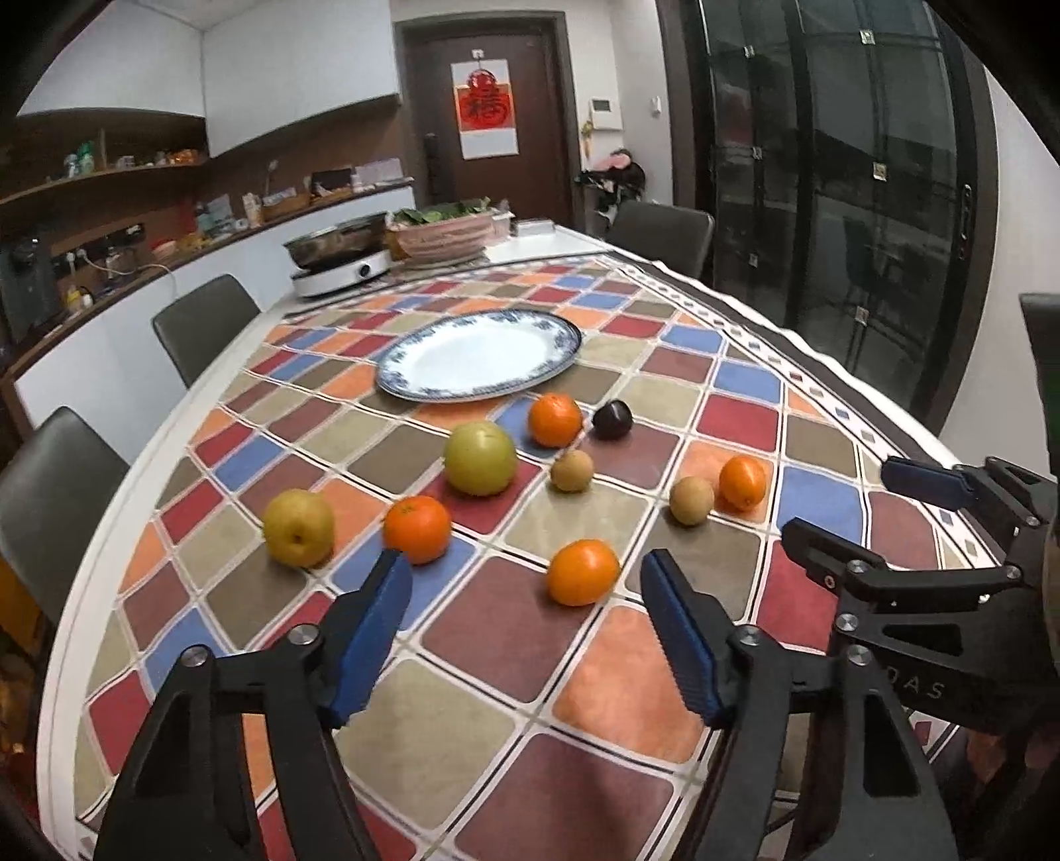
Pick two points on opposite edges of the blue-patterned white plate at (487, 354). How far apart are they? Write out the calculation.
Actual size ≈ 21.3 cm
Endpoints: (376, 374), (581, 338)
Size in pixels = √((581 − 376)² + (374 − 338)²) = 208 px
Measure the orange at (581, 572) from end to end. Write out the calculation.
Actual size ≈ 3.7 cm
Endpoints: (549, 593), (613, 552)
Size in pixels = √((613 − 549)² + (593 − 552)²) = 76 px
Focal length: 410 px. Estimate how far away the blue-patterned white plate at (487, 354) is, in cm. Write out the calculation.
Distance from the camera = focal length × actual size ÷ size in pixels = 410 × 21.3 ÷ 208 = 42.0 cm
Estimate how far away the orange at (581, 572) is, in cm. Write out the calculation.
Distance from the camera = focal length × actual size ÷ size in pixels = 410 × 3.7 ÷ 76 = 20.0 cm
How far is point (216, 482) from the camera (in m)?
0.303
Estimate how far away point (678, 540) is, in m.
0.218
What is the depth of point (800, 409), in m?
0.305
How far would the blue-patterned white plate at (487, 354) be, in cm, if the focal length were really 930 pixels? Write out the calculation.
Distance from the camera = focal length × actual size ÷ size in pixels = 930 × 21.3 ÷ 208 = 95.2 cm
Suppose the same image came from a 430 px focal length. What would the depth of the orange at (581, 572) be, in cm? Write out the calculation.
Distance from the camera = focal length × actual size ÷ size in pixels = 430 × 3.7 ÷ 76 = 20.9 cm
